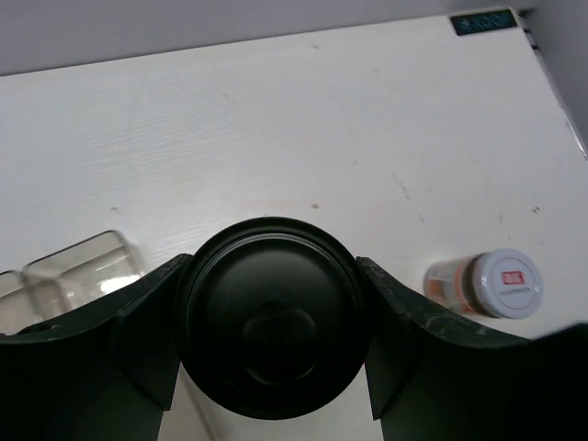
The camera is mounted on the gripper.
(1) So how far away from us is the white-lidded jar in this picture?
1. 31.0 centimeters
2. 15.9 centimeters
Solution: 1
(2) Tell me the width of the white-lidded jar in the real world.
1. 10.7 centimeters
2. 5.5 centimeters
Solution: 2
